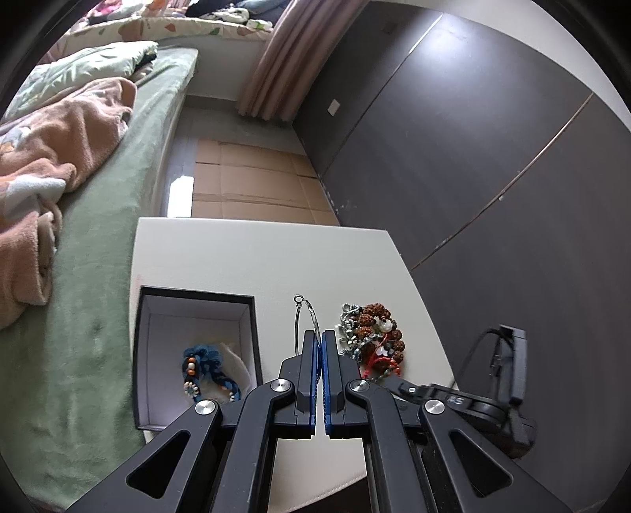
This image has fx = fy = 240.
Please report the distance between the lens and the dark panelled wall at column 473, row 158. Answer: Relative to the camera, the dark panelled wall at column 473, row 158 sits at a depth of 59.7 cm.
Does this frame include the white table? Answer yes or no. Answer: yes
